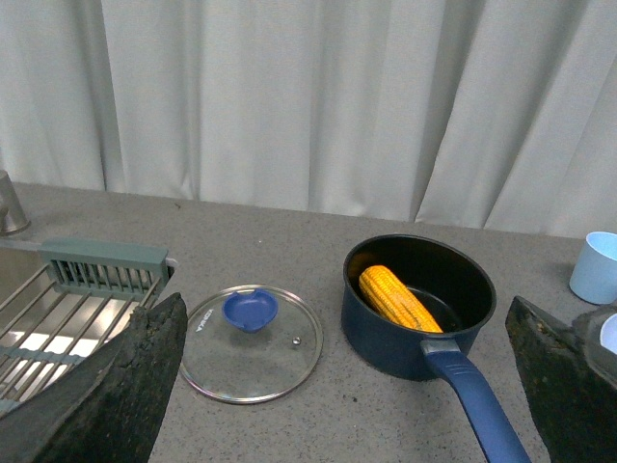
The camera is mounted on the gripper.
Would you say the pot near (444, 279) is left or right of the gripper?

Right.

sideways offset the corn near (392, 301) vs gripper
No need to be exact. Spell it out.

Right by nine centimetres.

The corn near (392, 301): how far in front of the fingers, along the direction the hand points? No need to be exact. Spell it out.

Twenty-six centimetres.

